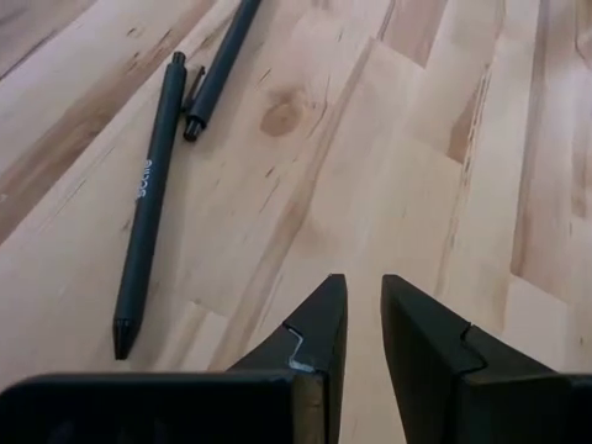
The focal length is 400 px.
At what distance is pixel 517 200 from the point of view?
24.7 cm

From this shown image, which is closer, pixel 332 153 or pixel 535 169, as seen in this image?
pixel 332 153

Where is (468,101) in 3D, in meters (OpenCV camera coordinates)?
(0.122, -0.085, 0.272)

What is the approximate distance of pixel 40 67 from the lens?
19.2cm

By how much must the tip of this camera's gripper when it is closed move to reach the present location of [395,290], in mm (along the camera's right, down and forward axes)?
(2, -4, -17)

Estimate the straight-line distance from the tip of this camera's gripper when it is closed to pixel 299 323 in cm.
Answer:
3.9

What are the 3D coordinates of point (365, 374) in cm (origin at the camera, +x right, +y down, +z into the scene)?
(3.1, 6.8, 17.4)

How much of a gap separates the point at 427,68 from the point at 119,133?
0.669 ft

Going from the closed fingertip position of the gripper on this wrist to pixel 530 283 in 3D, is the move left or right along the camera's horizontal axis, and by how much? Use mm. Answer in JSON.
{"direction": "right", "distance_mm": 118}

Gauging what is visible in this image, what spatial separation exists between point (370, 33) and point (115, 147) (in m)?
0.184

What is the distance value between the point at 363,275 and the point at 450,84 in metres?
0.167

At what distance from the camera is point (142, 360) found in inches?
6.08

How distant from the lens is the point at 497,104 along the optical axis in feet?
0.925

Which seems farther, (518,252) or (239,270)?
(518,252)

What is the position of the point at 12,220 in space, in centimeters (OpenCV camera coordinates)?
(-10.8, -0.1, 16.3)

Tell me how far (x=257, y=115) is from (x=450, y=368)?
0.181 meters

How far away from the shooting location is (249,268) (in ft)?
0.592

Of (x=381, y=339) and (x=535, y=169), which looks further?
(x=535, y=169)

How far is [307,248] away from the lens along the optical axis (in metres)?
0.192

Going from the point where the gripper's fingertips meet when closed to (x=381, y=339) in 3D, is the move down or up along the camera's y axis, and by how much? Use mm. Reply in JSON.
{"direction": "down", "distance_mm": 35}

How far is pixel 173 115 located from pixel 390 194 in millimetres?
118

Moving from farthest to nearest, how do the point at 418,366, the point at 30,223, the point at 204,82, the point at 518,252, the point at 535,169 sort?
the point at 535,169 > the point at 518,252 > the point at 204,82 > the point at 30,223 > the point at 418,366

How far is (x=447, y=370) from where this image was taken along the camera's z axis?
0.198ft

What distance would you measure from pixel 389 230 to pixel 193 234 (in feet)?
0.324

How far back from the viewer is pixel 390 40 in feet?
0.901

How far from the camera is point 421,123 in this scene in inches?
9.83

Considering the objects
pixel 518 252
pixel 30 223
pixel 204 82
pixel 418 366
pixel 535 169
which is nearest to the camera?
pixel 418 366
